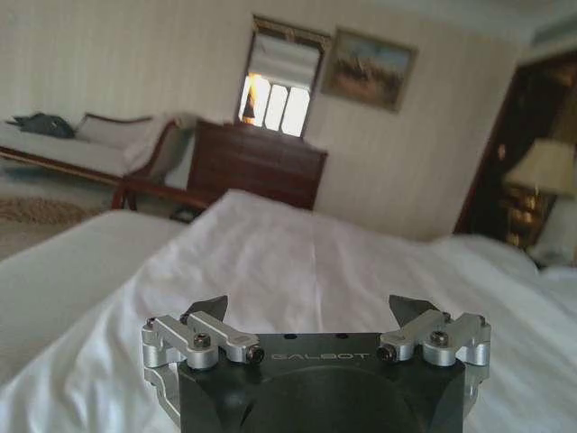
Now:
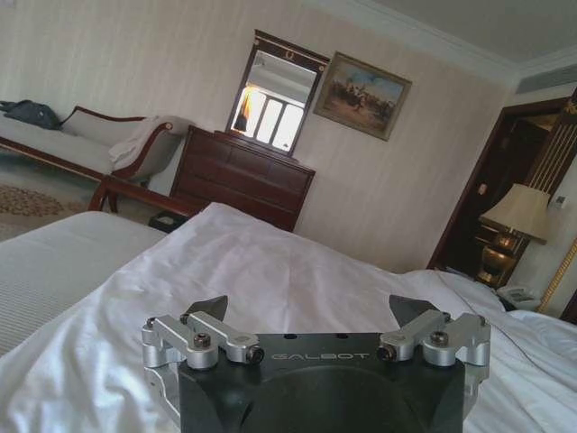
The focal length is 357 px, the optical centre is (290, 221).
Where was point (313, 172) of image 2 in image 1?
[325, 154]
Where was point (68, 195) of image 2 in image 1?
[89, 201]
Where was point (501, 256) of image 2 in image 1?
[528, 216]
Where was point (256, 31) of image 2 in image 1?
[254, 16]
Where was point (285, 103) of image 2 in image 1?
[290, 87]
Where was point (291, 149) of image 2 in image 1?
[301, 132]
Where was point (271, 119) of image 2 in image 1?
[278, 105]
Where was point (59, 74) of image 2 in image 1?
[66, 84]
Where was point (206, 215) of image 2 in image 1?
[225, 203]
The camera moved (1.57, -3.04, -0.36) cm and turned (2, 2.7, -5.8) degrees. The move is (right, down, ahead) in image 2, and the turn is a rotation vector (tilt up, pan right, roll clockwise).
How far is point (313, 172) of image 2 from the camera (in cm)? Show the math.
Match in image 1: (325, 154)
Lens distortion: small
With the camera's turn undone = (325, 154) rotated by (-2, -2.7, 5.8) degrees = (314, 170)
Disparity in y = 170 - 172 = -2 px, too small to triangulate
Estimated depth ≈ 318.9 cm
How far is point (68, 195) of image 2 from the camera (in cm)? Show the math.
Match in image 1: (89, 201)
Lens distortion: small
With the camera's turn undone = (89, 201) rotated by (-2, -2.7, 5.8) degrees = (69, 191)
Disparity in y = 191 - 195 = -4 px, too small to triangulate
Estimated depth ≈ 284.9 cm
